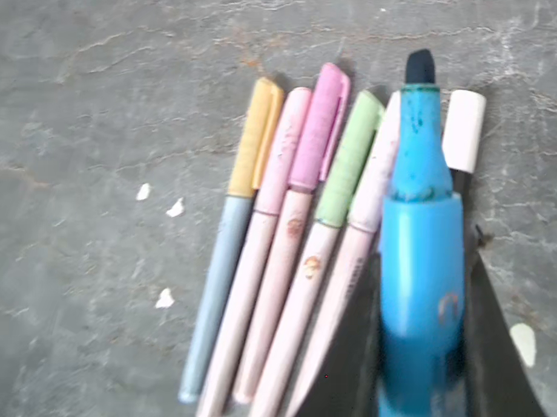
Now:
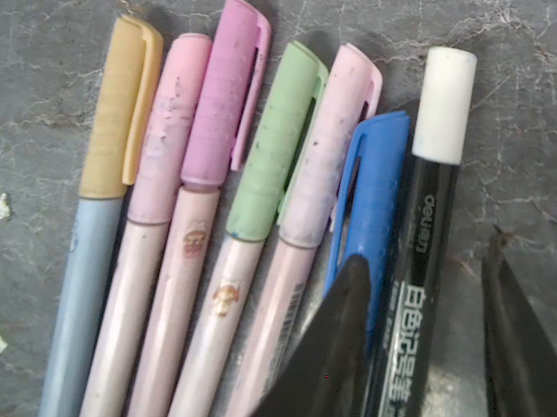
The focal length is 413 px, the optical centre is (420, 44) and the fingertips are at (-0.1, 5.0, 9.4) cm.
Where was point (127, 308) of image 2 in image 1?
[249, 272]
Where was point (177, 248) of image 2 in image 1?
[283, 230]
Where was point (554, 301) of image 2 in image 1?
[546, 284]
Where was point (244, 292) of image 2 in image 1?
[324, 263]
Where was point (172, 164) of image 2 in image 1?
[284, 173]
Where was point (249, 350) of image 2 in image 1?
[325, 305]
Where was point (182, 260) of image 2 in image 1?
[286, 239]
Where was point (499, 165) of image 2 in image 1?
[504, 178]
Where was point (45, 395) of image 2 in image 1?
[194, 335]
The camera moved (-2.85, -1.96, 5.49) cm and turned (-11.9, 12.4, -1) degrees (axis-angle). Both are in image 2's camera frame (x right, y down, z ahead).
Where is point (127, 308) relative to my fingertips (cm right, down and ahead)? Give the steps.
Same point in image 1: (249, 272)
Lens distortion: small
Without the rotation = (249, 272) rotated by (11.9, -12.4, 1) degrees = (151, 186)
Shift in y = 186 - 308 = -122 px
Pixels from centre = 186 - 44 = 142 px
Depth = (focal length × move down - pixels from centre × move ahead) / shift = (413 × (-1.96) - 142 × 5.49) / (-122) = (-809.48 - 779.58) / (-122) = -1589.06 / (-122) = 13.0 cm
Right of the camera ≈ -9.3 cm
Down from the camera ≈ 7.8 cm
From the fingertips = (right, down, depth) - fingertips = (-9.3, 7.8, 13.0) - (-0.1, 5.0, 9.4) = (-9.2, 2.8, 3.6) cm
Between the fingers? no
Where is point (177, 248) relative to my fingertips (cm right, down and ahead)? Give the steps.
Same point in image 1: (283, 230)
Lens distortion: small
Without the rotation = (283, 230) rotated by (11.9, -12.4, 1) degrees = (186, 144)
Shift in y = 144 - 248 = -104 px
Pixels from centre = 144 - 44 = 100 px
Depth = (focal length × move down - pixels from centre × move ahead) / shift = (413 × (-1.96) - 100 × 5.49) / (-104) = (-809.48 - 549) / (-104) = -1358.48 / (-104) = 13.1 cm
Right of the camera ≈ -7.8 cm
Down from the camera ≈ 6.1 cm
From the fingertips = (right, down, depth) - fingertips = (-7.8, 6.1, 13.1) - (-0.1, 5.0, 9.4) = (-7.7, 1.1, 3.7) cm
Between the fingers? no
